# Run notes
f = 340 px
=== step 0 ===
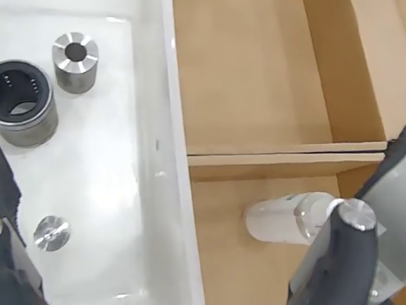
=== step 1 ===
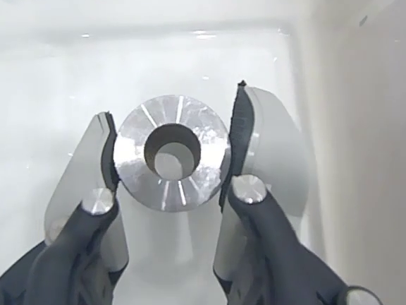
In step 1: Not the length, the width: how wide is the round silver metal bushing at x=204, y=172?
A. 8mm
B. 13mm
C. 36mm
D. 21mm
C

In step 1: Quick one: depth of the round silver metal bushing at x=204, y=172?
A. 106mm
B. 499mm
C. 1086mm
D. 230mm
A

